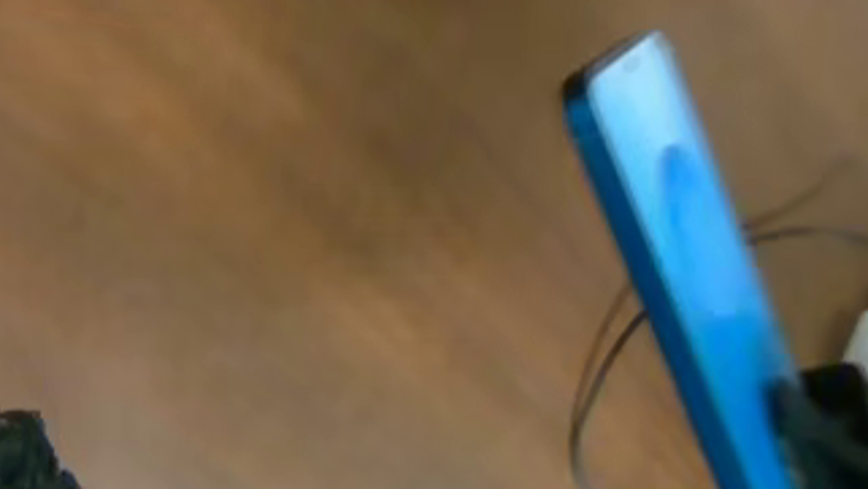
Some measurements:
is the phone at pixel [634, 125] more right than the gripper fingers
Yes
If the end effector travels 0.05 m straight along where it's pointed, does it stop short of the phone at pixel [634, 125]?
Yes
